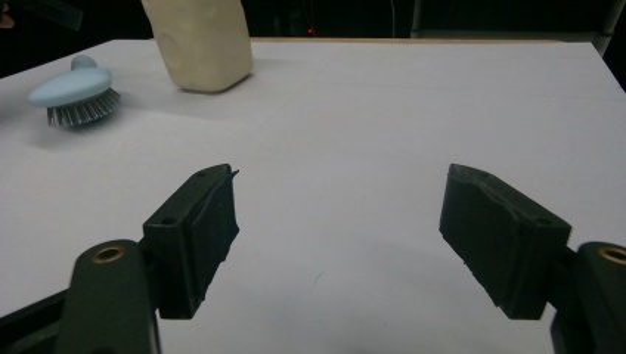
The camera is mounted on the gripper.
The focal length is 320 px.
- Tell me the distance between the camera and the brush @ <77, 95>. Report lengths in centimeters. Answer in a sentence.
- From the lens, the brush @ <77, 95> is about 28.7 cm away.
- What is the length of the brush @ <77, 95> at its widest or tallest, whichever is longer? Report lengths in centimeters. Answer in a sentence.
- The physical length of the brush @ <77, 95> comes to roughly 7.1 cm.
